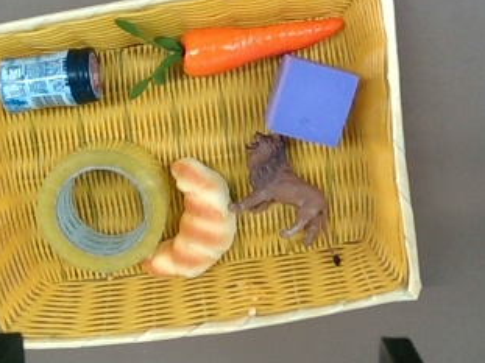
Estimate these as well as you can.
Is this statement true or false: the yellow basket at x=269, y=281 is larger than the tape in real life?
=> true
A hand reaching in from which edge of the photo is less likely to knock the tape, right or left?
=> right
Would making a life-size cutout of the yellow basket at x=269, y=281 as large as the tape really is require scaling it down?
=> yes
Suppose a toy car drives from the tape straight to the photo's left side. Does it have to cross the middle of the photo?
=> no
